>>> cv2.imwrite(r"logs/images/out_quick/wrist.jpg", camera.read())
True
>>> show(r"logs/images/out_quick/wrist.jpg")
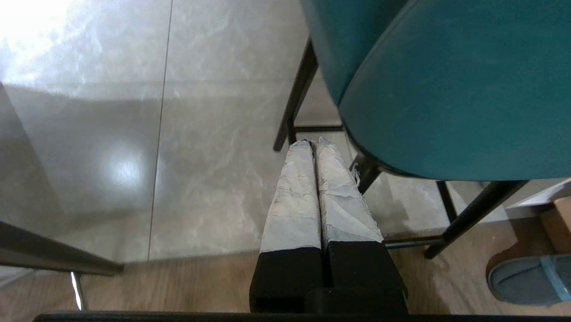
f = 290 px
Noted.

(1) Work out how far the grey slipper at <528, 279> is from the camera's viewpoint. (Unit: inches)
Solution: About 28.7 in.
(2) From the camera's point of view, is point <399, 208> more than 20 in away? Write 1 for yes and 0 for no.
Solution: 1
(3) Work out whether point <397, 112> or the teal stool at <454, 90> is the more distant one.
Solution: Point <397, 112>.
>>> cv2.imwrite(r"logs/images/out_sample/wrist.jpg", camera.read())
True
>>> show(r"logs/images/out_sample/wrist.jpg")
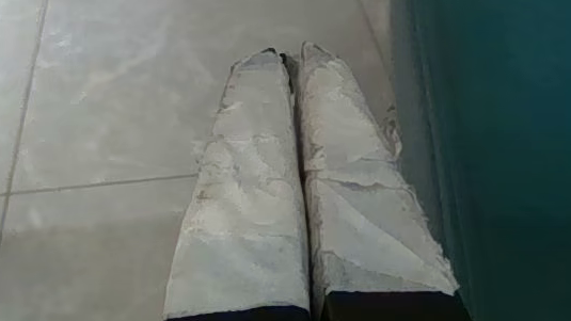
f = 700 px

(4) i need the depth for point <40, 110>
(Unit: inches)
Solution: About 42.9 in.
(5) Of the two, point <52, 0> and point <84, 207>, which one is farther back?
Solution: Point <52, 0>.
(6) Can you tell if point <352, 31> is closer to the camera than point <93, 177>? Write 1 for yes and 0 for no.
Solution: 0
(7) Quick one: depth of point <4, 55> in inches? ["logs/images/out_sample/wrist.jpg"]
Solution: About 46.8 in.
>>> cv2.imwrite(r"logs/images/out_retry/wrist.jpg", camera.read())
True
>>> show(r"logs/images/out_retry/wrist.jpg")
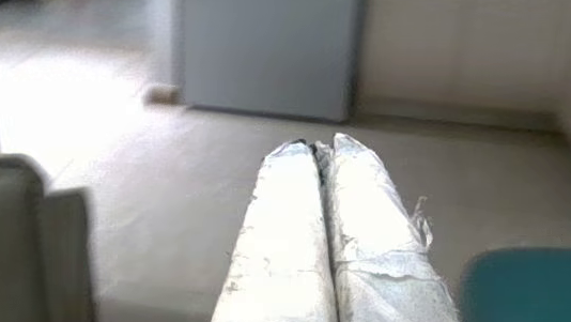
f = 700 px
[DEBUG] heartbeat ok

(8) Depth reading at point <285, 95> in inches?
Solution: About 97.4 in.
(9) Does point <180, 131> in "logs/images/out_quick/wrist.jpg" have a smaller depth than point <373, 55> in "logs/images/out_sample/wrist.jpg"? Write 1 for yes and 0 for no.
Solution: 1
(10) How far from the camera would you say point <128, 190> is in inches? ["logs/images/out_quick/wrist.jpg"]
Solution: About 31.8 in.
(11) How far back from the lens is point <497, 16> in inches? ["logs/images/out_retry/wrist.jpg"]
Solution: About 94.1 in.
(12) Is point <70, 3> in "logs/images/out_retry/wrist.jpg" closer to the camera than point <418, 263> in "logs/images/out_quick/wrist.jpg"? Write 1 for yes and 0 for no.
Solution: 0
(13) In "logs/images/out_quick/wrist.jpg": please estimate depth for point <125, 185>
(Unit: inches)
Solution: About 32.1 in.
